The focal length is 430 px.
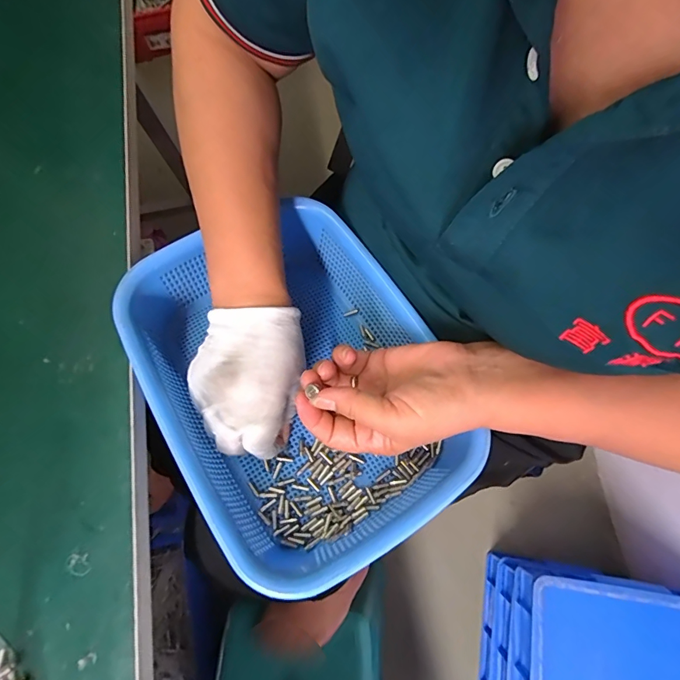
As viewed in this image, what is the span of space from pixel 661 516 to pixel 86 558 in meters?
0.940

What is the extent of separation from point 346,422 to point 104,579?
0.197 meters

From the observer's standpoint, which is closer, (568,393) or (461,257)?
(461,257)

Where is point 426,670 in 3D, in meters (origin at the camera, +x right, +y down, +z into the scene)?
(0.172, 0.658, 0.846)

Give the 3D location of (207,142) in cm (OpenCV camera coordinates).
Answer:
(-9.6, -14.4, 30.9)

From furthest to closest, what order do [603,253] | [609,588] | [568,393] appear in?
[609,588]
[568,393]
[603,253]

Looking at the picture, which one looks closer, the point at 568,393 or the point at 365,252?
the point at 568,393

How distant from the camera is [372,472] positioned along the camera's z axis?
1.177 ft

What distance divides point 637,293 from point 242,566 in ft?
0.873

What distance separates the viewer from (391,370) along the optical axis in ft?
1.056

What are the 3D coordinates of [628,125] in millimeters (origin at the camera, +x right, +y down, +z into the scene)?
(87, -65, 129)

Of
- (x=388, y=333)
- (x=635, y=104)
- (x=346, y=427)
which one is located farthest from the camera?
(x=388, y=333)

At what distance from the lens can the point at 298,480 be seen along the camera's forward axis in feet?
1.162

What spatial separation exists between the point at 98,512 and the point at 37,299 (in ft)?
0.607

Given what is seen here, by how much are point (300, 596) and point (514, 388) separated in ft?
0.619

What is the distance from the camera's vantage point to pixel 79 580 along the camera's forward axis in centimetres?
29.2

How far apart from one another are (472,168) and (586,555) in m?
0.975

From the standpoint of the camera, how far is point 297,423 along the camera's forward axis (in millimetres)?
369

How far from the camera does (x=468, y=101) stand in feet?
0.620

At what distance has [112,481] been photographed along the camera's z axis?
0.310m

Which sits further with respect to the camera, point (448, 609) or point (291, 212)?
point (448, 609)

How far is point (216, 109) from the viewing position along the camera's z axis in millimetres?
302

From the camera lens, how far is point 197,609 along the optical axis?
0.782m
